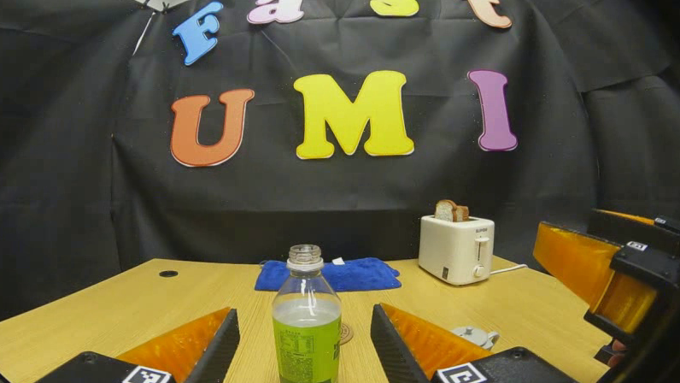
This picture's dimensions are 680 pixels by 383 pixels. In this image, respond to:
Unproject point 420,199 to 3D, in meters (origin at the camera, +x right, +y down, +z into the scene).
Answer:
(0.239, 0.025, 0.780)

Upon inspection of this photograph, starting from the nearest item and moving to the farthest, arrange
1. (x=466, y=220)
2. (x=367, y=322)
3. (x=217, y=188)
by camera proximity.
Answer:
(x=367, y=322)
(x=466, y=220)
(x=217, y=188)

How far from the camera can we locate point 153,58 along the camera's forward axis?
0.779 meters

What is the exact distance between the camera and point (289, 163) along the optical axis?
30.28 inches

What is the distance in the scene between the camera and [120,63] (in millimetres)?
707

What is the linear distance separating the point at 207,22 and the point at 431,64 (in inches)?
35.01

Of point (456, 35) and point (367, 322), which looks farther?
point (456, 35)

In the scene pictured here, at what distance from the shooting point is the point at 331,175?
2.539 feet

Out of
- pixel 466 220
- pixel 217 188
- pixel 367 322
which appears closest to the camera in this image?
pixel 367 322

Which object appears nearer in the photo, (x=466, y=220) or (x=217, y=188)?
(x=466, y=220)

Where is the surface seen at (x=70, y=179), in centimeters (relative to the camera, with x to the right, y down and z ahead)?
(-82.9, -5.4, 53.7)

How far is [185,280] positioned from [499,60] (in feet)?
4.269

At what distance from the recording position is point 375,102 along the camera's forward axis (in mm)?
793

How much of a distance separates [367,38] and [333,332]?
958mm

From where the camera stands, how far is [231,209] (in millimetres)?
751

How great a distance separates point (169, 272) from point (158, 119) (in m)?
0.591

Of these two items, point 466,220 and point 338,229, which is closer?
point 466,220

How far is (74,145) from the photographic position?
550mm

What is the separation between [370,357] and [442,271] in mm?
351

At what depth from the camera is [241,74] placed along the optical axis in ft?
2.581

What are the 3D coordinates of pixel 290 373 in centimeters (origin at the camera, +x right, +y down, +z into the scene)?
(-3.6, 17.4, 18.1)

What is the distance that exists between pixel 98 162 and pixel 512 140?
4.651 ft

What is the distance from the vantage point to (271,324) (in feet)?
1.281
